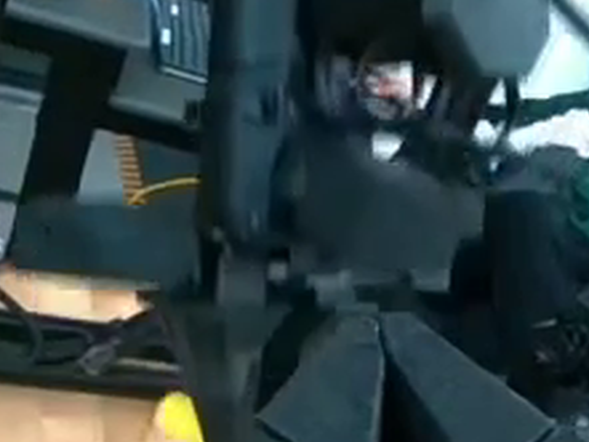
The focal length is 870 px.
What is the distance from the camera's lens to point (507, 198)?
1.705 m

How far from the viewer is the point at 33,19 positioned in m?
1.054

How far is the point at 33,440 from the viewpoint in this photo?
630 mm

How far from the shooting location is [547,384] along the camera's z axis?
864mm

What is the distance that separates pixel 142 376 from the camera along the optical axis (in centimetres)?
71.1

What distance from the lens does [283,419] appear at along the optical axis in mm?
74

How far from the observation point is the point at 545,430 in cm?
7.2

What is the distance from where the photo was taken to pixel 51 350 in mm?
693
